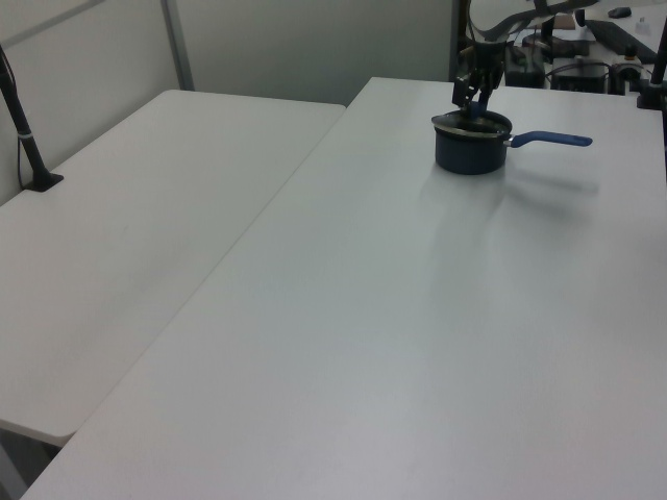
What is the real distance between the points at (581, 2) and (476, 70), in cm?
34.0
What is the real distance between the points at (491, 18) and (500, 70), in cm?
28.6
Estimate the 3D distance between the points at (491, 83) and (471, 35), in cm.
13.6
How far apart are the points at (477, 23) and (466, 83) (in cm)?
18.9
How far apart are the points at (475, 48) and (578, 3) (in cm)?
31.7
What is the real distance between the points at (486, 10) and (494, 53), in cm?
18.9
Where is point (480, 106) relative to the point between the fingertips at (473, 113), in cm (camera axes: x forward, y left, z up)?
1.4, -1.9, 1.7
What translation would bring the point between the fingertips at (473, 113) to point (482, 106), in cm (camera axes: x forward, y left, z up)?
1.2, -2.1, 1.7
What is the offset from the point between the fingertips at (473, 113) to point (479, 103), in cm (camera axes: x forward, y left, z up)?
1.2, -1.7, 2.4
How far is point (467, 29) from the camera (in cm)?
127.7
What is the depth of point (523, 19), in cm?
106.8
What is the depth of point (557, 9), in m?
1.02
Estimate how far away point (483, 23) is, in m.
1.12
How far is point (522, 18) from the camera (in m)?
1.07
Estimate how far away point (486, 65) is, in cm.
129.4
